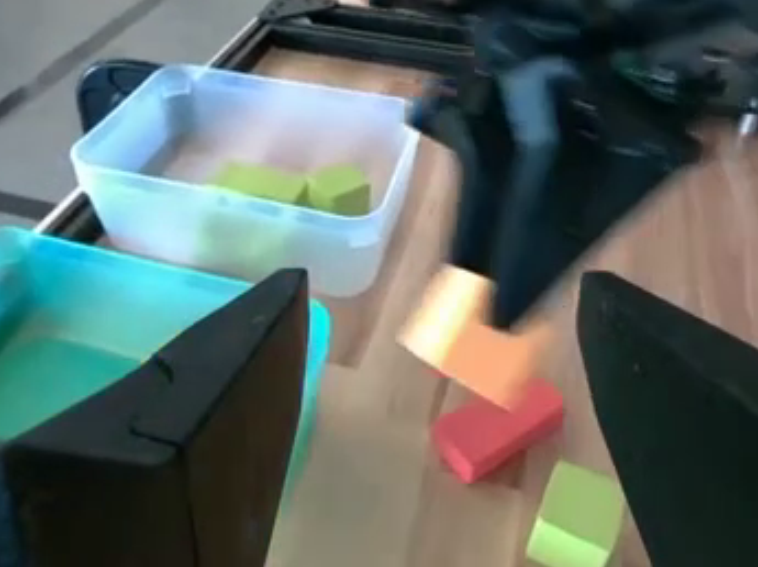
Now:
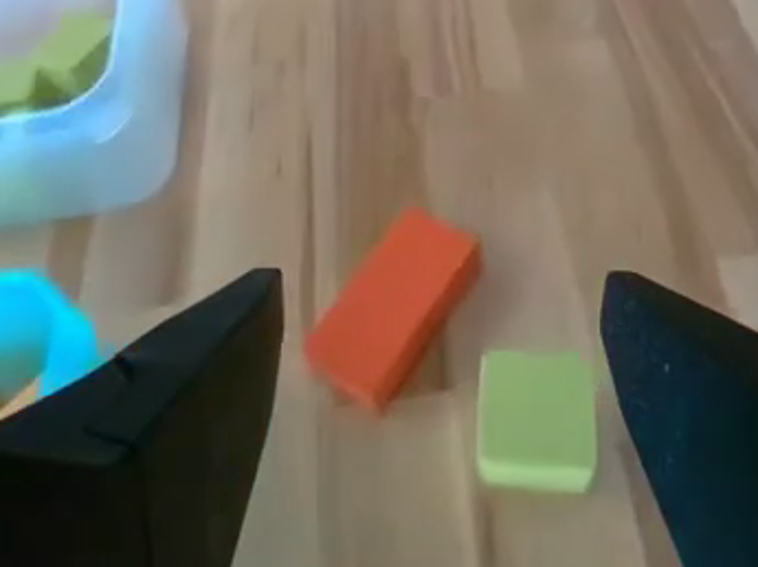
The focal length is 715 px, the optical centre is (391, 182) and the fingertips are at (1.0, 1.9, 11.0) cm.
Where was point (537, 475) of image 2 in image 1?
[564, 552]
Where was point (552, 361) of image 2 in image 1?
[601, 481]
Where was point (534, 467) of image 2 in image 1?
[567, 535]
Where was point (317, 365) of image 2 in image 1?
[442, 436]
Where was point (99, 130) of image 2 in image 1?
[353, 239]
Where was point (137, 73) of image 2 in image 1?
[387, 217]
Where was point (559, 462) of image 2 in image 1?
[584, 539]
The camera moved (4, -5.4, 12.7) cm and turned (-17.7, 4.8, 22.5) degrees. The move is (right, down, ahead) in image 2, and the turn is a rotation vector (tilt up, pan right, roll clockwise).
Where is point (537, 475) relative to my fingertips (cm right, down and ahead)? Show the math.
Match in image 1: (564, 552)
Lens distortion: small
With the camera's turn undone = (564, 552) rotated by (17.7, -4.8, -22.5) degrees = (565, 234)
Parallax in y = 234 − 475 = -241 px
Pixels from centre = 234 − 182 = 52 px
Depth = (focal length × move down − pixels from centre × move ahead) / parallax = (715 × (-5.4) − 52 × 12.7) / (-241) = (-3861 − 660.4) / (-241) = -4521.4 / (-241) = 18.8 cm
Right of the camera = (x − centre x) × depth / focal length = (537 − 391) × 18.8 / 715 = 3.8 cm
Down from the camera = (y − centre y) × depth / focal length = (475 − 182) × 18.8 / 715 = 7.7 cm
From the fingertips = (right, down, depth) − fingertips = (3.8, 7.7, 18.8) − (1.0, 1.9, 11.0) = (2.8, 5.8, 7.8) cm
Between the fingers? no
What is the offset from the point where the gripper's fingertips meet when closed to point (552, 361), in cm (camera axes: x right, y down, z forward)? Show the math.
Match in image 1: (601, 481)
Lens distortion: small
With the camera's turn undone = (601, 481) rotated by (17.7, -4.8, -22.5) degrees = (577, 164)
Parallax in y = 164 − 361 = -197 px
Pixels from centre = 164 − 182 = -18 px
Depth = (focal length × move down − pixels from centre × move ahead) / parallax = (715 × (-5.4) − (-18) × 12.7) / (-197) = (-3861 − (-228.6)) / (-197) = -3632.4 / (-197) = 18.4 cm
Right of the camera = (x − centre x) × depth / focal length = (552 − 391) × 18.4 / 715 = 4.1 cm
Down from the camera = (y − centre y) × depth / focal length = (361 − 182) × 18.4 / 715 = 4.6 cm
From the fingertips = (right, down, depth) − fingertips = (4.1, 4.6, 18.4) − (1.0, 1.9, 11.0) = (3.1, 2.7, 7.4) cm
Between the fingers? no
